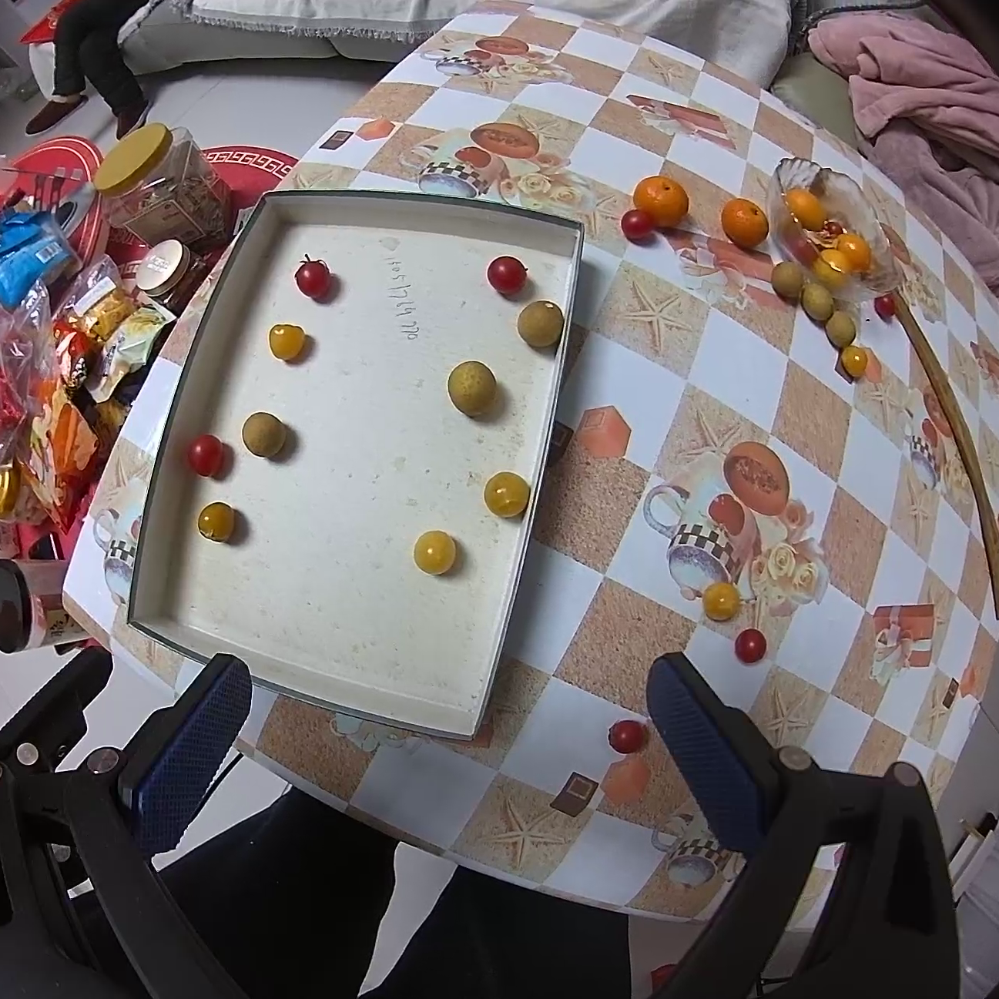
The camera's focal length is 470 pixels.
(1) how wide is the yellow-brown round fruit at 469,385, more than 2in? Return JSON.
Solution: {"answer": false}
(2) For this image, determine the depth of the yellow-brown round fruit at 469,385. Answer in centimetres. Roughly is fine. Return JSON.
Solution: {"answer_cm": 23}
